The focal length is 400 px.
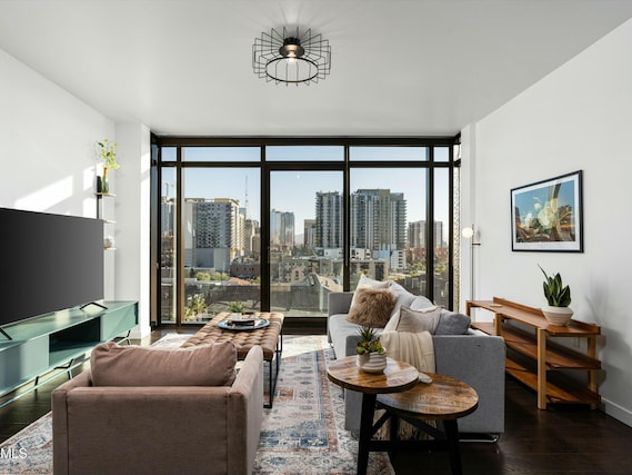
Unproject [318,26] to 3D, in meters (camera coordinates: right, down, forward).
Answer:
(0.01, -1.51, 2.90)

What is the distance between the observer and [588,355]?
3.14 metres

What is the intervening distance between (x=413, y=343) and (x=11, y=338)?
2.78 meters

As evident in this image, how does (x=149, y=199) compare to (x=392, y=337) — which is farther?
(x=149, y=199)

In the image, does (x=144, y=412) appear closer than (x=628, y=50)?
Yes

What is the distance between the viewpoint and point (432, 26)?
292 centimetres

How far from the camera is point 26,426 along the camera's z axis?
266cm

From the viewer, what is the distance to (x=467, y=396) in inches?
80.5

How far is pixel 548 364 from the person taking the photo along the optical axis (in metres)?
3.10

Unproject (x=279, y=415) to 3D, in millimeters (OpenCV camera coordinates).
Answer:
(-263, 1267, 2872)

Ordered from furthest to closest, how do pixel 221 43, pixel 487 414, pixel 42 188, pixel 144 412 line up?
pixel 42 188, pixel 221 43, pixel 487 414, pixel 144 412

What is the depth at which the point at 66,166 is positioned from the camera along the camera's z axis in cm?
410

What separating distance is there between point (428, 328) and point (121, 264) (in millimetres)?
4066

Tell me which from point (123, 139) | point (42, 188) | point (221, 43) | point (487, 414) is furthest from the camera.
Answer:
point (123, 139)

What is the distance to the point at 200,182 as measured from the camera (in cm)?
591

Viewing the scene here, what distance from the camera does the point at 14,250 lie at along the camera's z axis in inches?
117

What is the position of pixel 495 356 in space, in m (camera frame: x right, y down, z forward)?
(1.10, 0.73, 2.51)

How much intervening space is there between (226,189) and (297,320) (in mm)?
2185

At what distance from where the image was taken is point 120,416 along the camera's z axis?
1.75 metres

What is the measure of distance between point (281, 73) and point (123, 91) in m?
1.69

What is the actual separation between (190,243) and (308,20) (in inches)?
153

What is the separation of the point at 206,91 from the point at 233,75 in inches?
20.8

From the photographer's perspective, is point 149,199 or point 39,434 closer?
point 39,434
